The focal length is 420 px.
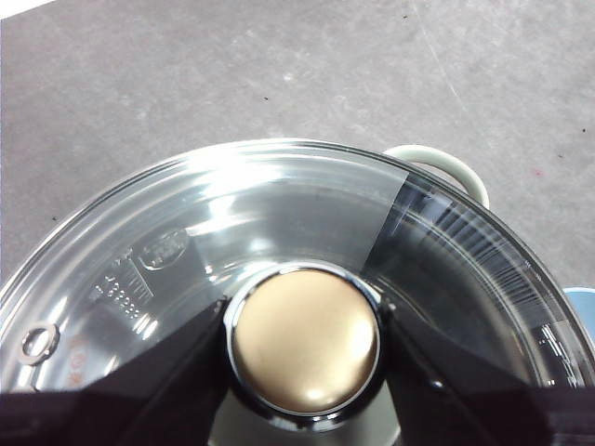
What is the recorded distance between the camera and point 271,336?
0.334 feet

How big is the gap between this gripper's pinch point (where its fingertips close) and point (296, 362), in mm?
35

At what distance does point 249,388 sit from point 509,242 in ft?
0.474

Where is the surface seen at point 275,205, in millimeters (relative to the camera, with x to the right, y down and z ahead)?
(-15, -9, 222)

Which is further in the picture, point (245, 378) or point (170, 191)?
point (170, 191)

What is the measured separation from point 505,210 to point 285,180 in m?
0.244

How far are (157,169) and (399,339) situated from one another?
5.96 inches

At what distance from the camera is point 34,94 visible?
0.429 meters

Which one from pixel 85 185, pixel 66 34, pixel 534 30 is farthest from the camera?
pixel 534 30

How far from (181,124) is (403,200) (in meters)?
0.274

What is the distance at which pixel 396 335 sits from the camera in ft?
0.343

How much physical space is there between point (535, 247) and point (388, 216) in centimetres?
20.3

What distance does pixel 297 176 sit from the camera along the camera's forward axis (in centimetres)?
21.9

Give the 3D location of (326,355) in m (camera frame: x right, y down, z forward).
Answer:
(0.005, 0.031, 0.100)

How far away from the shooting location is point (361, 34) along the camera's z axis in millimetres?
501

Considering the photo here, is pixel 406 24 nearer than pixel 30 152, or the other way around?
pixel 30 152

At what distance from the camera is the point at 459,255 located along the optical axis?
204 mm

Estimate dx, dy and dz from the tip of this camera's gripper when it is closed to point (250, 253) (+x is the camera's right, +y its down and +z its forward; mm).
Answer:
(-29, -11, 96)

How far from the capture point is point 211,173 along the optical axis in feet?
0.694

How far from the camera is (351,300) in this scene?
10.7 cm

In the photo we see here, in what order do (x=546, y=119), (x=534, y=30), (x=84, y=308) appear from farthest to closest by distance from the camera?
(x=534, y=30), (x=546, y=119), (x=84, y=308)

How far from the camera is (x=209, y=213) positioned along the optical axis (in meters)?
0.215

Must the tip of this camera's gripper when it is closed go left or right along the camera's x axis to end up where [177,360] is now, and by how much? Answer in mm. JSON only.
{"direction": "left", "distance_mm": 27}

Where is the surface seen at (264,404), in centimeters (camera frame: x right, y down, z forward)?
(-0.9, 4.1, 9.6)

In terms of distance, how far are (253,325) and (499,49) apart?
51.3 centimetres

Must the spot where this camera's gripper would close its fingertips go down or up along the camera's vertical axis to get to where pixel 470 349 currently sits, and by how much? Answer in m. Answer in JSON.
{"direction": "down", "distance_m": 0.035}

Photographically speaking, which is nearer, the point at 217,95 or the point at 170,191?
the point at 170,191
